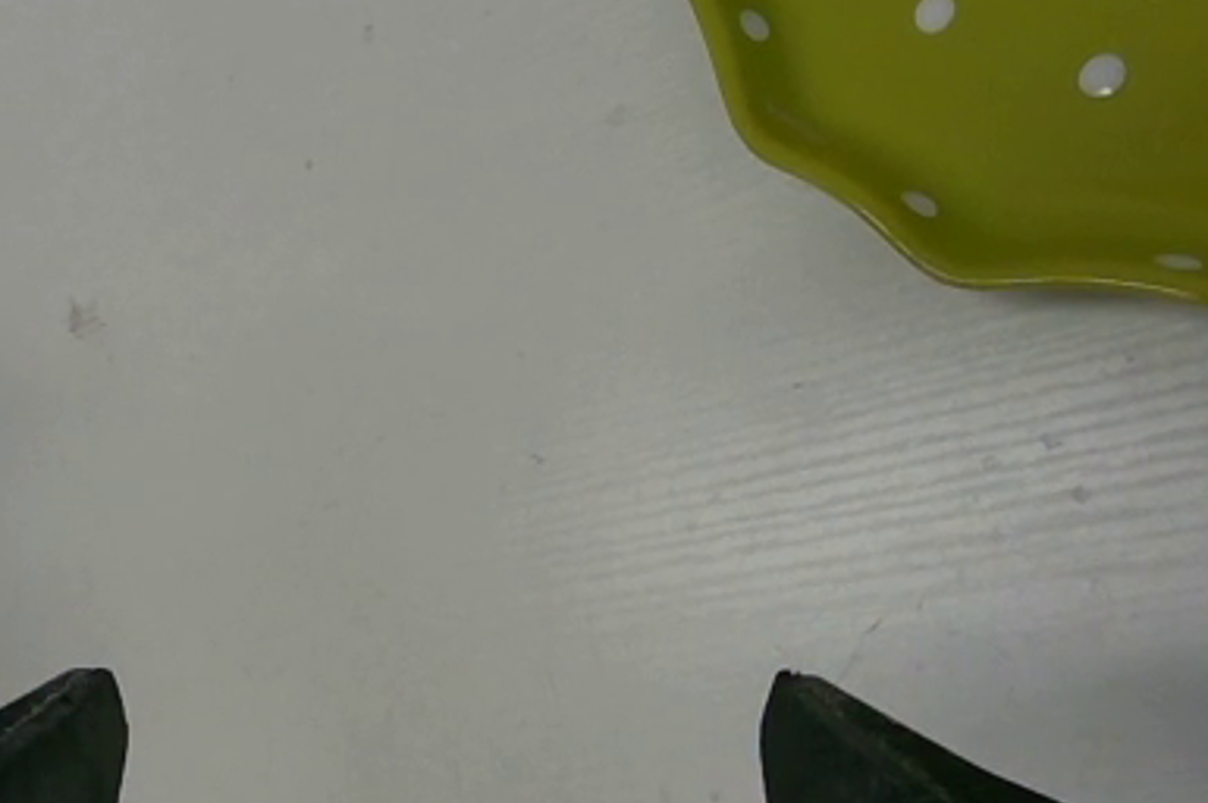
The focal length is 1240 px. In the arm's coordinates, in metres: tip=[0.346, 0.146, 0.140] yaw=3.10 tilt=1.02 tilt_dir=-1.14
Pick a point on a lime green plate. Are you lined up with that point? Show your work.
Lime green plate: pixel (1096, 29)
Going straight down, the gripper lands at: (838, 625)
Error right in the picture ~ 0.051 m
Error up in the picture ~ 0.110 m
Picture right, in the arm's axes = (cos(yaw), sin(yaw)) = (cos(3.10), sin(3.10)) = (-0.999, 0.042)
Picture up, in the arm's axes = (-sin(yaw), cos(yaw)) = (-0.042, -0.999)
Move = error right * picture right + error up * picture up = 0.051 * (-0.999, 0.042) + 0.110 * (-0.042, -0.999) = (-0.056, -0.108) m
Target = tip + move = (0.346, 0.146) + (-0.056, -0.108) = (0.290, 0.038) m
Distance to move = sqrt((-0.056)**2 + (-0.108)**2) = 0.122 m
Lined up (within 0.02 m)? 0.122 >= 0.02, so no
